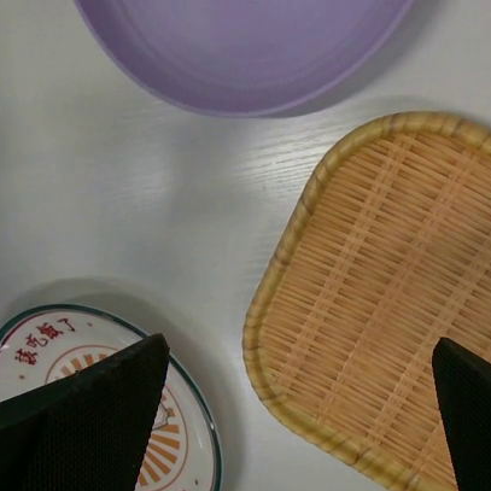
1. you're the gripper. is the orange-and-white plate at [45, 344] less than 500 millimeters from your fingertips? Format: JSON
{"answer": true}
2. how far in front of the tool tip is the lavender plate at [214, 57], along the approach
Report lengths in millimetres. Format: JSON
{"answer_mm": 180}
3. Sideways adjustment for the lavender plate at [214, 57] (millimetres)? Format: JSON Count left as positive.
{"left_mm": 52}
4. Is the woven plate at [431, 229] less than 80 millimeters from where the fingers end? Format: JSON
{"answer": false}
